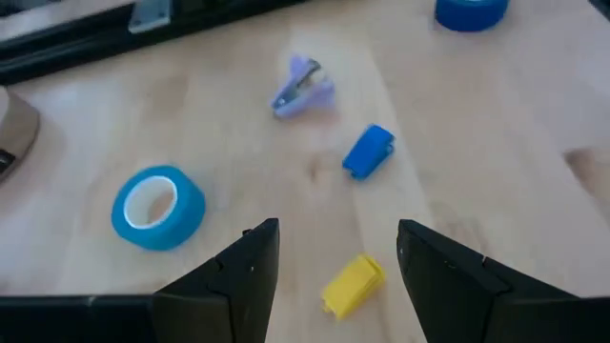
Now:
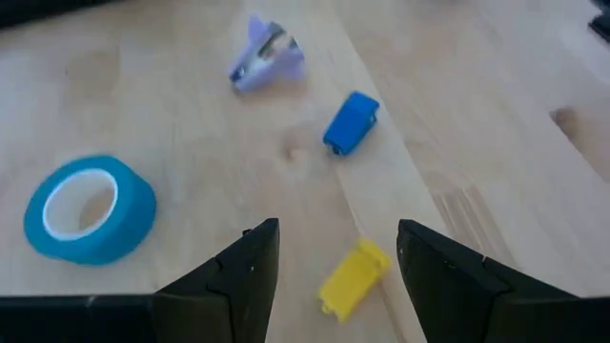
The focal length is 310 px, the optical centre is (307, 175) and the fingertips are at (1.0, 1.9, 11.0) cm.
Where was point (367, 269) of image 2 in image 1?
[367, 276]
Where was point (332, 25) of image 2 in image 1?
[365, 61]
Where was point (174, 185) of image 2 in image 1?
[220, 193]
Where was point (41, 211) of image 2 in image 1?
[123, 204]
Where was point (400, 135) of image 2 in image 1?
[413, 167]
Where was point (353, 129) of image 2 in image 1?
[368, 157]
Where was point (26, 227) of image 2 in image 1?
[112, 216]
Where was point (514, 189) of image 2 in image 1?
[514, 225]
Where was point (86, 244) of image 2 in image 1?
[150, 234]
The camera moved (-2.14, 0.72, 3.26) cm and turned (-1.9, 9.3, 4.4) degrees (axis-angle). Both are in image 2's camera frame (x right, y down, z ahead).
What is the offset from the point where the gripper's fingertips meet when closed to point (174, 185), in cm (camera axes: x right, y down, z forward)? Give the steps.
Same point in image 1: (220, 193)
Lens distortion: small
Corrected for the turn = (220, 193) rotated by (1.9, -9.3, -4.4) degrees = (164, 193)
Disparity in x = 164 − 174 = -10 px
Pixels from centre = 164 − 307 = -143 px
Depth = (focal length × move right − pixels from centre × move ahead) ÷ disparity = (310 × (-2.14) − (-143) × 3.26) ÷ (-10) = (-663.4 − (-466.18)) ÷ (-10) = -197.22 ÷ (-10) = 19.7 cm
Right of the camera = (x − centre x) × depth ÷ focal length = (174 − 307) × 19.7 ÷ 310 = -8.5 cm
Down from the camera = (y − centre y) × depth ÷ focal length = (185 − 175) × 19.7 ÷ 310 = 0.6 cm
Offset = (right, down, depth) − fingertips = (-8.5, 0.6, 19.7) − (1.0, 1.9, 11.0) = (-9.5, -1.3, 8.7) cm
Between the fingers? no
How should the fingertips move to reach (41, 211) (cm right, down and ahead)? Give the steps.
Same point in image 1: (123, 204)
Lens distortion: small
Corrected for the turn = (123, 204) rotated by (1.9, -9.3, -4.4) degrees = (51, 214)
Disparity in x = 51 − 41 = 10 px
Pixels from centre = 51 − 307 = -256 px
Depth = (focal length × move right − pixels from centre × move ahead) ÷ disparity = (310 × (-2.14) − (-256) × 3.26) ÷ 10 = (-663.4 − (-834.56)) ÷ 10 = 171.16 ÷ 10 = 17.1 cm
Right of the camera ≈ -14.9 cm
Down from the camera ≈ 2.0 cm
Offset = (right, down, depth) − fingertips = (-14.9, 2.0, 17.1) − (1.0, 1.9, 11.0) = (-15.9, 0.1, 6.1) cm
Between the fingers? no
